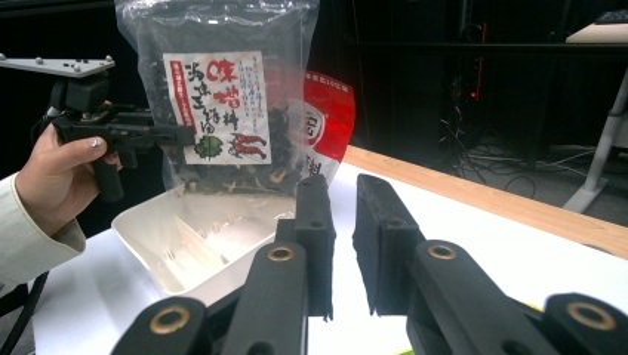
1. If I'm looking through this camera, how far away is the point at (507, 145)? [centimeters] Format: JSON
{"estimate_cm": 180.7}
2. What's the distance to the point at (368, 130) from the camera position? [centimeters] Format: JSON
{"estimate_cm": 167.0}
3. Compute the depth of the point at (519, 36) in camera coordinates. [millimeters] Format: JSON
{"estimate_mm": 1613}
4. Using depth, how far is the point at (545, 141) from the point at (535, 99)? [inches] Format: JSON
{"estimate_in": 10.1}
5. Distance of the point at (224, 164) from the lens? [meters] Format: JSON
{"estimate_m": 0.361}
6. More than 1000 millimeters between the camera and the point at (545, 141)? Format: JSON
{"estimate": true}
